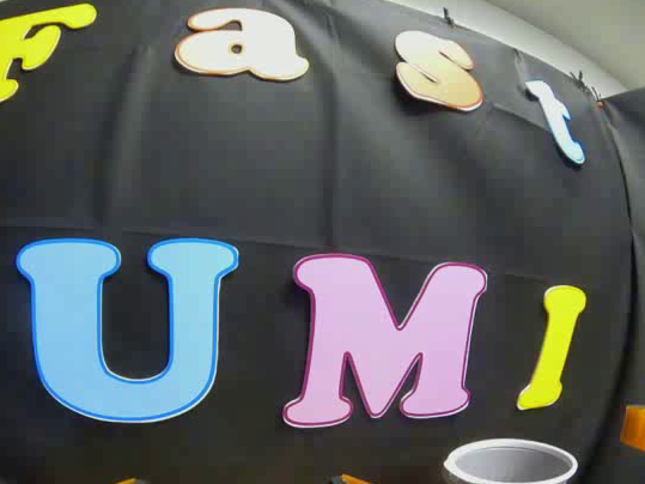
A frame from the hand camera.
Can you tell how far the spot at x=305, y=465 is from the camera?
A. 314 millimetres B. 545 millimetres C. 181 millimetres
B. 545 millimetres
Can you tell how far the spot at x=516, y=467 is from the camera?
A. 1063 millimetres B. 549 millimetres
B. 549 millimetres
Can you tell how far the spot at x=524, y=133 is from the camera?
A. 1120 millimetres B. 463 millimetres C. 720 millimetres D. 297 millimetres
C. 720 millimetres
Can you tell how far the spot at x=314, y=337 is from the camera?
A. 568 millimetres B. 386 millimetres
A. 568 millimetres
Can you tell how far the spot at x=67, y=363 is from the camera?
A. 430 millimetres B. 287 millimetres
A. 430 millimetres
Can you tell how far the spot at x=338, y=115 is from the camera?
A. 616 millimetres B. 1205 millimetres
A. 616 millimetres
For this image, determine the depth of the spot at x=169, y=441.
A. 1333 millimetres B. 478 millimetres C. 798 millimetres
B. 478 millimetres
